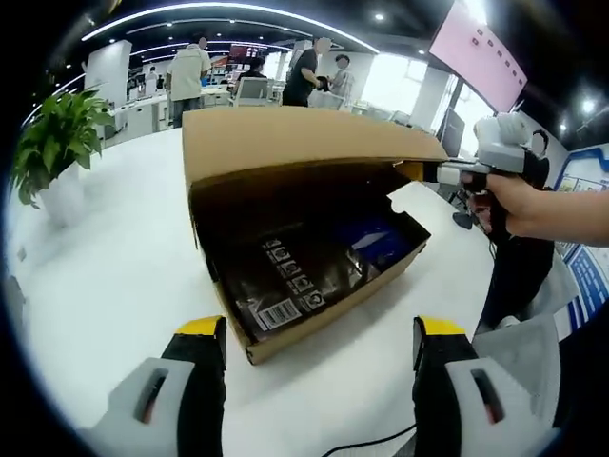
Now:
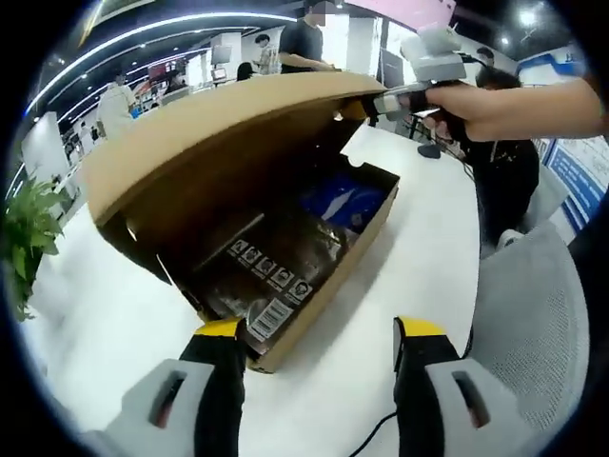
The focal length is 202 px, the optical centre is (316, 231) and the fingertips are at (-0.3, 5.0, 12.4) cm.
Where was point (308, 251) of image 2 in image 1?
[332, 270]
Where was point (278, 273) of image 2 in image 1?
[299, 278]
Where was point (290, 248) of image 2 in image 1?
[320, 261]
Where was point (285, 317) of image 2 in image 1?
[292, 317]
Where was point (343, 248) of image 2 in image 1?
[363, 279]
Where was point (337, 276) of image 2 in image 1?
[350, 300]
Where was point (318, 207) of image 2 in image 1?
[351, 236]
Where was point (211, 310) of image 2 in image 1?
[227, 286]
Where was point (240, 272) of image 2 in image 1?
[265, 264]
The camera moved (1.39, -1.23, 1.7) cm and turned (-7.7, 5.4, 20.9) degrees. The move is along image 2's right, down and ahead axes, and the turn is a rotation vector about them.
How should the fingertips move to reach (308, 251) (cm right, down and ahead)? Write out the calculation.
Match in image 1: (332, 270)
Lens distortion: small
Corrected for the turn = (332, 270) rotated by (7.7, -5.4, -20.9) degrees = (321, 238)
Disparity in x = 321 - 308 = 13 px
Pixels from centre = 321 - 316 = 5 px
Depth = (focal length × move right - pixels from centre × move ahead) / disparity = (202 × 1.39 - 5 × 1.7) / 13 = (280.78 - 8.5) / 13 = 272.28 / 13 = 20.9 cm
Right of the camera = (x - centre x) × depth / focal length = (308 - 316) × 20.9 / 202 = -0.8 cm
Down from the camera = (y - centre y) × depth / focal length = (251 - 231) × 20.9 / 202 = 2.1 cm
From the fingertips = (right, down, depth) - fingertips = (-0.8, 2.1, 20.9) - (-0.3, 5.0, 12.4) = (-0.5, -2.9, 8.5) cm
Between the fingers? no
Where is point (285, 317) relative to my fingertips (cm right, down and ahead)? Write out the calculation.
Match in image 1: (292, 317)
Lens distortion: small
Corrected for the turn = (292, 317) rotated by (7.7, -5.4, -20.9) degrees = (301, 294)
Disparity in y = 294 - 317 = -23 px
Pixels from centre = 294 - 231 = 63 px
Depth = (focal length × move down - pixels from centre × move ahead) / disparity = (202 × (-1.23) - 63 × 1.7) / (-23) = (-248.46 - 107.1) / (-23) = -355.56 / (-23) = 15.5 cm
Right of the camera ≈ -2.5 cm
Down from the camera ≈ 7.0 cm
From the fingertips = (right, down, depth) - fingertips = (-2.5, 7.0, 15.5) - (-0.3, 5.0, 12.4) = (-2.2, 2.0, 3.1) cm
Between the fingers? no
